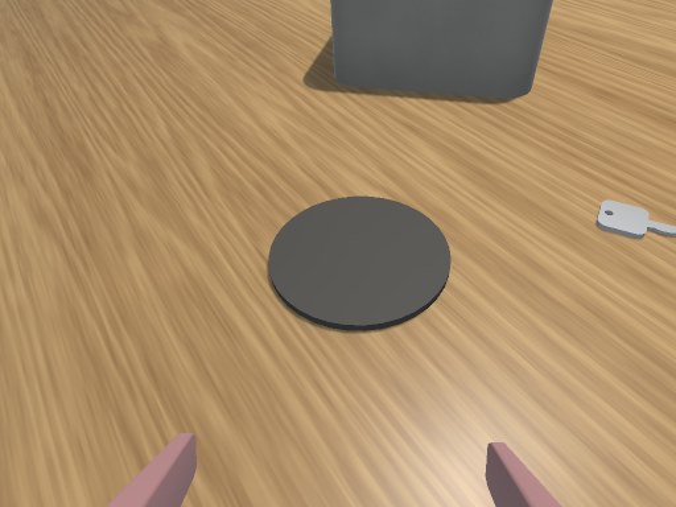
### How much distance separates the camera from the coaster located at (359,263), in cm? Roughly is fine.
23cm

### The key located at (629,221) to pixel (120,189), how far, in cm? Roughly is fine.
28cm

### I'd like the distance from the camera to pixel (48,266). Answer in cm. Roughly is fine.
24cm

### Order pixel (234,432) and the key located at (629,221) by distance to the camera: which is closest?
pixel (234,432)

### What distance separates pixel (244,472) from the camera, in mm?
168mm

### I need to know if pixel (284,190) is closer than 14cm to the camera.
no

